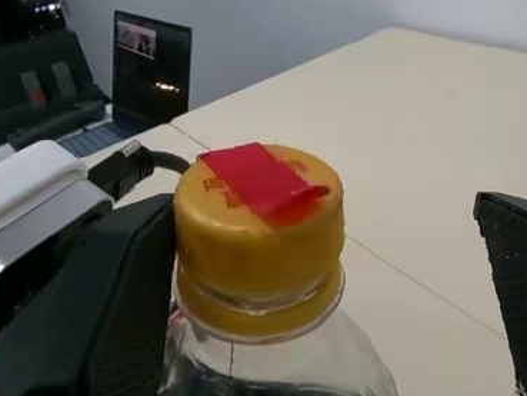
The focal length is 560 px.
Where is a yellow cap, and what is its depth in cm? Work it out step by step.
Pixel: (256, 282)
Endpoints: (178, 245), (344, 242)
Span in the image = √((344 - 178)² + (245 - 242)²) = 166 px
True span ≈ 2.7 cm
Distance = focal length × true span / span in the image = 560 × 2.7 / 166 = 9.1 cm
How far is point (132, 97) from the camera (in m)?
0.961
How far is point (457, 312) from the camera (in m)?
0.345
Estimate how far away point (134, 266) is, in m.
0.073
